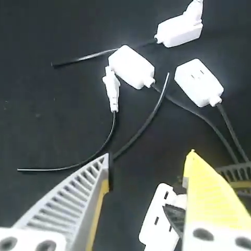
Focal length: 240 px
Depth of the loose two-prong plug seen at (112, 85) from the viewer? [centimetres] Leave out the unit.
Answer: 25.4
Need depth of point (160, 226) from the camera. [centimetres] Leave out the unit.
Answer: 18.7
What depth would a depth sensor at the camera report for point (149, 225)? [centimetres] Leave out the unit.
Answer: 19.0
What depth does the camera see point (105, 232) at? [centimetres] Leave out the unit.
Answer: 20.4
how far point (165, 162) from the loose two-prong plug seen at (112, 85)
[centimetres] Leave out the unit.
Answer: 9.7
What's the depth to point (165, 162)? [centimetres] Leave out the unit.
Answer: 22.9
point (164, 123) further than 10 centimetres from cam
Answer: yep
